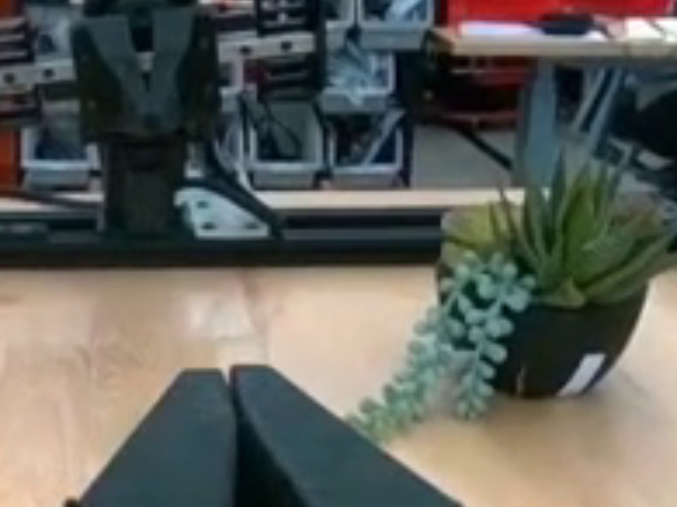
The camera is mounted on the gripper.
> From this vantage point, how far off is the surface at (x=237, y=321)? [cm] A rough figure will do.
I'd estimate 63 cm.
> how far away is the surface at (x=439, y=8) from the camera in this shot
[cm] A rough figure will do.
230 cm, roughly.
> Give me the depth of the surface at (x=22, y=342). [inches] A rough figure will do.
Roughly 23 in from the viewpoint.
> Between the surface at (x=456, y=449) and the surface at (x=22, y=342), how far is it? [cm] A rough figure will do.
I get 23 cm.
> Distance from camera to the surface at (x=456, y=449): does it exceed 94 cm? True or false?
False
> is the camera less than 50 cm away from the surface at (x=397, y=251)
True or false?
False
